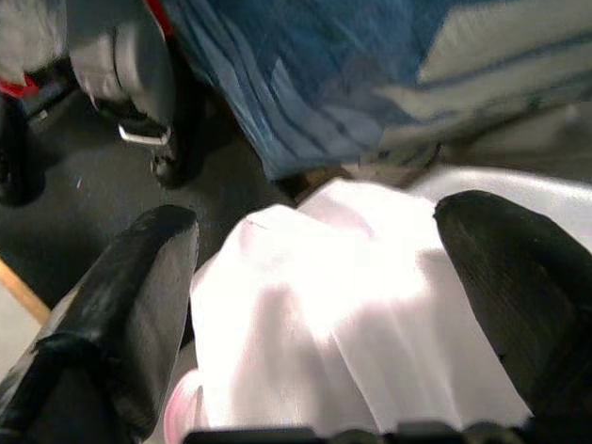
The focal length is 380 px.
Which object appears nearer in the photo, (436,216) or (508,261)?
(508,261)

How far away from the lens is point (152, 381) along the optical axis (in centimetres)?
6.7

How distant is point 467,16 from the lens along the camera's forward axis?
17.5 centimetres

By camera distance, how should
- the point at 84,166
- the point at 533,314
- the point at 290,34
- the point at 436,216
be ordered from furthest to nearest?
1. the point at 84,166
2. the point at 290,34
3. the point at 436,216
4. the point at 533,314

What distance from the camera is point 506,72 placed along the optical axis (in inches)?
7.98

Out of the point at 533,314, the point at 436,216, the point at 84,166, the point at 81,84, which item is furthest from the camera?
the point at 84,166

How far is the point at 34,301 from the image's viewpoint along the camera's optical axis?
77.9 cm

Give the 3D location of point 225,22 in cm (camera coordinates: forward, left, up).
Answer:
(33.9, 6.4, 18.2)

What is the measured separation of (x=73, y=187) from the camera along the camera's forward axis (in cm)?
73.0

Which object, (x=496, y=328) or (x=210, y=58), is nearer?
(x=496, y=328)

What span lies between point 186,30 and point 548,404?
49.3cm

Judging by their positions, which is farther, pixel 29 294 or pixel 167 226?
pixel 29 294

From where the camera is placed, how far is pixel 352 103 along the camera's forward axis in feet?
0.95

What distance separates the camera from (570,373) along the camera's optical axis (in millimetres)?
61

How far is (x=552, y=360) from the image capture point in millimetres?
65

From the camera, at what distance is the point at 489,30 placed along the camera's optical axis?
17.8 cm

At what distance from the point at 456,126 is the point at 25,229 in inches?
31.69

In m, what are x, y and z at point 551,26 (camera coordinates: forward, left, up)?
(0.171, -0.116, 0.089)

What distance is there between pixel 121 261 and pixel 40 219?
2.701ft

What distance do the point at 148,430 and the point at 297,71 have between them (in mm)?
268

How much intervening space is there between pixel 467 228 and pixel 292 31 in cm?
22.3

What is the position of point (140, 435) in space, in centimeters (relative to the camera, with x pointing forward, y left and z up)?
(6.7, 2.8, -3.8)
